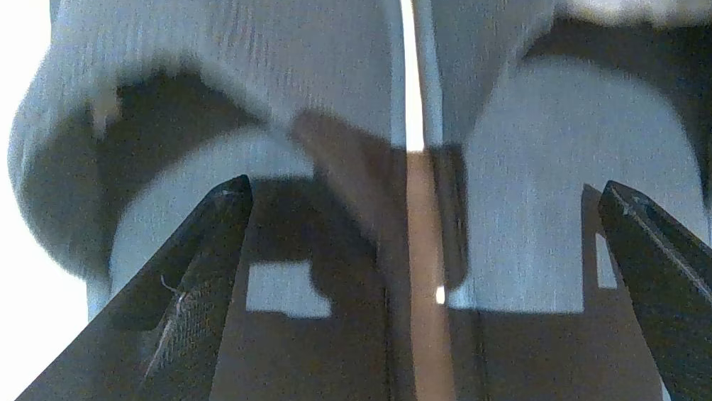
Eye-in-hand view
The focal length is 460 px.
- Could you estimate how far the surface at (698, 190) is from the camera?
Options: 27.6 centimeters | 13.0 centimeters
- 13.0 centimeters
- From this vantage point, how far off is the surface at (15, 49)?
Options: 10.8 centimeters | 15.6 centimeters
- 15.6 centimeters
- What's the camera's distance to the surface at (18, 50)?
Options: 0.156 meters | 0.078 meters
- 0.156 meters
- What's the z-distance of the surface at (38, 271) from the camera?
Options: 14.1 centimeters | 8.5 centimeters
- 14.1 centimeters
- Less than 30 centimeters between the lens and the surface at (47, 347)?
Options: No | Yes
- Yes
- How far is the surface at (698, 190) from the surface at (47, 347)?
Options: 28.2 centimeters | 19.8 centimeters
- 19.8 centimeters
